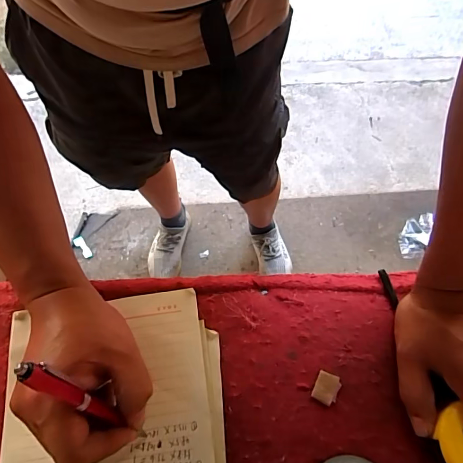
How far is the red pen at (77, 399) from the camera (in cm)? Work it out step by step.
Opposite edges: (21, 362), (125, 428)
Real size across the line of sight ≈ 8.6 cm
Size in the image = √((125 - 21)² + (428 - 362)²) = 123 px
Focal length ≈ 370 px
Distance from the camera = focal length · real size / size in the image = 370 · 8.6 / 123 = 25.9 cm
